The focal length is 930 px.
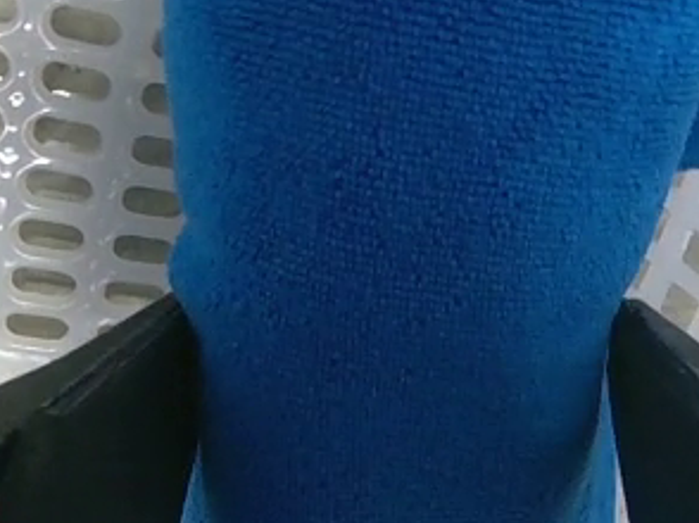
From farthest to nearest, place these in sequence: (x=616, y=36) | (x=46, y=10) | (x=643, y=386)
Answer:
(x=46, y=10)
(x=643, y=386)
(x=616, y=36)

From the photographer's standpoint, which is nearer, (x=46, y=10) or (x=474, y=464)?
(x=474, y=464)

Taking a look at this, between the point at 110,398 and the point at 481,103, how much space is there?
53mm

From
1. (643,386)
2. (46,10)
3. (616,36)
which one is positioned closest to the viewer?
(616,36)

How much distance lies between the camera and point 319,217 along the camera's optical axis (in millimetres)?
110

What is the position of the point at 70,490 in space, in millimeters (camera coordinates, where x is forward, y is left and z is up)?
(99, 28, -23)

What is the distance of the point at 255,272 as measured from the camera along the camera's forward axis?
11.5 centimetres

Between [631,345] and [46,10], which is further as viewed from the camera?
[46,10]

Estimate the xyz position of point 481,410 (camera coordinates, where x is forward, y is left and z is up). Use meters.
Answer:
(0.119, -0.017, -0.019)

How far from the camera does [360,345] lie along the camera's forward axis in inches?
4.55

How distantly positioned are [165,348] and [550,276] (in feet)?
0.17

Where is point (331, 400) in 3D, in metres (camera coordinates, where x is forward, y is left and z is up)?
(0.119, 0.002, -0.017)

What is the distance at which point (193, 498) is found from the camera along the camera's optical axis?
5.66 inches

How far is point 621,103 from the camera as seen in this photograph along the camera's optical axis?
104 mm

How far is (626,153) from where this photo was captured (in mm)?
107

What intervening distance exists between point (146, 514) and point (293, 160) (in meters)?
0.05

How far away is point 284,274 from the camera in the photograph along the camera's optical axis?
11.4cm

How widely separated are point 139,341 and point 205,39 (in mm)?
40

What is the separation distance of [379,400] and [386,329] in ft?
0.03

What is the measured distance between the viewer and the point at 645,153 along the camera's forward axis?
0.11m

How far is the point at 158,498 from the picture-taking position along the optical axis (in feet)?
0.42

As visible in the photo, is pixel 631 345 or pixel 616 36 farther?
pixel 631 345

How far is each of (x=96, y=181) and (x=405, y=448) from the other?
0.08m
